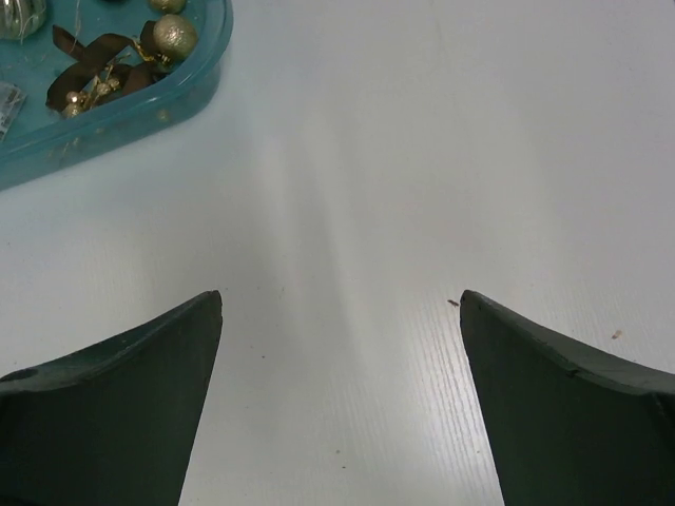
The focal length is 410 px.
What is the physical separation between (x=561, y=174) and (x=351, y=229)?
0.197 metres

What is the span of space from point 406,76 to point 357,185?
12.0cm

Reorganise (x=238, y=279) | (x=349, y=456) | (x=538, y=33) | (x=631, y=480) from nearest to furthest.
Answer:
(x=631, y=480), (x=349, y=456), (x=238, y=279), (x=538, y=33)

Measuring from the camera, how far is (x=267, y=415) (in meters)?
0.342

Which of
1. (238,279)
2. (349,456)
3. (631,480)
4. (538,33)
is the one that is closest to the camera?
(631,480)

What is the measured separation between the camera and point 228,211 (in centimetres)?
37.7

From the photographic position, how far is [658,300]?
34.2 centimetres

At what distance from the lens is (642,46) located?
388 mm

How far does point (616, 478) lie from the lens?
0.066 meters

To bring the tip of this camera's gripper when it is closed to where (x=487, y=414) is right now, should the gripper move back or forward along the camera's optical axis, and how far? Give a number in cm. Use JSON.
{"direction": "back", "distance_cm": 2.8}

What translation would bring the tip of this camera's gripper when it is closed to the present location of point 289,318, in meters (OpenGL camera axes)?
(-0.038, -0.040, -0.207)

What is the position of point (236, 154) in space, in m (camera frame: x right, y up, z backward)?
(-0.092, 0.093, -0.387)

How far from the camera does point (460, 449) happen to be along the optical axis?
1.080ft

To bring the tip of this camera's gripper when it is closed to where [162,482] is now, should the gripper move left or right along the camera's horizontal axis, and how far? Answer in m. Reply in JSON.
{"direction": "left", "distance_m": 0.042}

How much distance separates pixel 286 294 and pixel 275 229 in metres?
0.060

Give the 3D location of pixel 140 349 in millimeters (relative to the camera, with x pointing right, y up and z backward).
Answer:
(-44, -22, -93)

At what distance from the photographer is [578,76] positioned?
0.385m

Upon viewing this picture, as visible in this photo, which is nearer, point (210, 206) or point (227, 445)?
point (227, 445)

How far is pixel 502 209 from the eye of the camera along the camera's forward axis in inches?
14.36

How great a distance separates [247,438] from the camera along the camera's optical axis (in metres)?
0.339

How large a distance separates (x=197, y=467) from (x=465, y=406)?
0.226m

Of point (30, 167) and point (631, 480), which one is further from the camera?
point (30, 167)

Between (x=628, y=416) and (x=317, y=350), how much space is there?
301 mm

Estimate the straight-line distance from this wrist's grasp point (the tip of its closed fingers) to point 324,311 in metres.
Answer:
0.209

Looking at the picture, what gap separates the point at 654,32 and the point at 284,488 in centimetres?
53.8

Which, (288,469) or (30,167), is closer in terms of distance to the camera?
(288,469)

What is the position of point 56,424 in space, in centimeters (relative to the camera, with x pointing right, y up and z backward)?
(-4.4, -2.7, -6.5)
